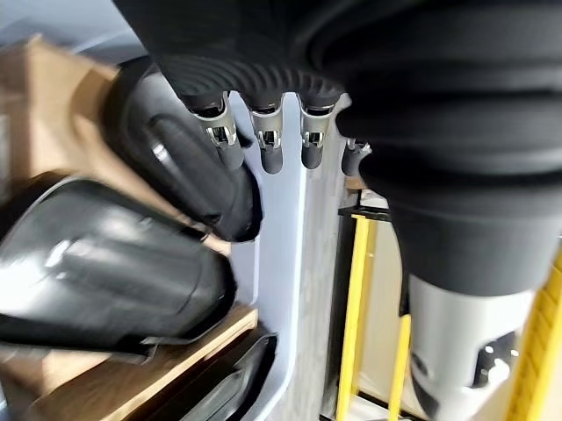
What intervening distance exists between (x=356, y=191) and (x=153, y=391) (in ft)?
4.819

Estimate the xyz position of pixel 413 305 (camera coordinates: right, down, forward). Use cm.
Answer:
(3.3, 2.1, 7.2)

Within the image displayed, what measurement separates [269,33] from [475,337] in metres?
0.083

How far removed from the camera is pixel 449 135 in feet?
0.155

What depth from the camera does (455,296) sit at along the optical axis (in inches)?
2.37

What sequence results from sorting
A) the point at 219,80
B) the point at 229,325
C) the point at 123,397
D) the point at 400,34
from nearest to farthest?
the point at 400,34 → the point at 219,80 → the point at 123,397 → the point at 229,325

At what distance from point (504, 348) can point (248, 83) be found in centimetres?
10.0

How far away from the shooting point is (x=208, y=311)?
0.382 meters

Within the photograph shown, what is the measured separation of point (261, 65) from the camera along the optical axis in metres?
0.076

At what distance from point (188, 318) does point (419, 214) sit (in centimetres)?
36.0

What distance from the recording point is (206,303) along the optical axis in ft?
1.240

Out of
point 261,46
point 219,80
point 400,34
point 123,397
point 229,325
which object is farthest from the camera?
point 229,325

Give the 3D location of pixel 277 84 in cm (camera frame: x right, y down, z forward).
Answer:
(-0.3, -4.6, 8.9)

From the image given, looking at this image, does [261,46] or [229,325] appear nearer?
[261,46]

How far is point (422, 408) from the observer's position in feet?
0.260

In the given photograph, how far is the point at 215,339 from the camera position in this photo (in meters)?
0.373

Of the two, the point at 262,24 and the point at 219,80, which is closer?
the point at 262,24

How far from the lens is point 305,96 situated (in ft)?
0.371

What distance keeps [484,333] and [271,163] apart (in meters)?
0.148

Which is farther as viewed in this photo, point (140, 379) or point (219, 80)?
point (140, 379)

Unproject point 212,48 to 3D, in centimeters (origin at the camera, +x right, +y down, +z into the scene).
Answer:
(-1.9, -4.7, 7.3)

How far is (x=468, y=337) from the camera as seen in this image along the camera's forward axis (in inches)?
2.46

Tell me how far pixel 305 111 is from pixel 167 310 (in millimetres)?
293
